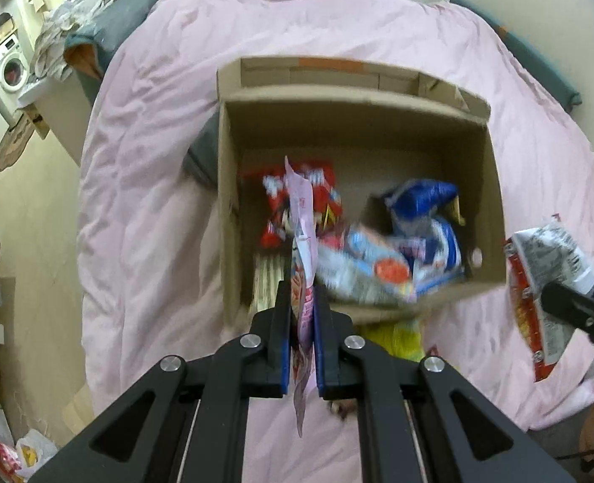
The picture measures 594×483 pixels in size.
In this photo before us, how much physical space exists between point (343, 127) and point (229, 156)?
4.73 inches

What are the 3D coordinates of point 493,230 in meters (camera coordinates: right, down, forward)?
(0.216, -0.009, 0.227)

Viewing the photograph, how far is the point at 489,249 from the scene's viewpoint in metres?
0.234

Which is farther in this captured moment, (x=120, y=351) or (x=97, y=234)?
(x=97, y=234)

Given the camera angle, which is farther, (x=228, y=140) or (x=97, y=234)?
(x=97, y=234)

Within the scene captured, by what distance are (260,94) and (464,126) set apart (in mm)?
217

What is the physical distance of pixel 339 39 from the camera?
0.500m

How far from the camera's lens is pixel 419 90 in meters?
0.335

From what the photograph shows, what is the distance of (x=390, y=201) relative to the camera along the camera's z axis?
0.272 meters

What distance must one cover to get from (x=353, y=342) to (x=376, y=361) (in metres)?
0.012

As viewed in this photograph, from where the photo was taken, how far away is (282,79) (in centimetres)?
32.0

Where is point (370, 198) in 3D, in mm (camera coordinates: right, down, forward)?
(87, -50, 296)

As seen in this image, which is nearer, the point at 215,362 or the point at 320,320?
the point at 215,362

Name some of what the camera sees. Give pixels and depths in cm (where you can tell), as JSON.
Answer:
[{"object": "cardboard box", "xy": [232, 207]}, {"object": "bed", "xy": [151, 216], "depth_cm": 28.9}]

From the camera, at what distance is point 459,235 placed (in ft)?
0.941

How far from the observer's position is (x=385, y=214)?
296 millimetres

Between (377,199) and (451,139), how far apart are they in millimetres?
124

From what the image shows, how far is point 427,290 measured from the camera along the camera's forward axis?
0.237 m
